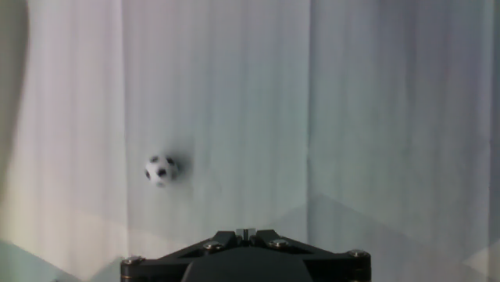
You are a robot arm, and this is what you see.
Q1. I'm wondering whether the ball is less wide than 3 inches.
A1. yes

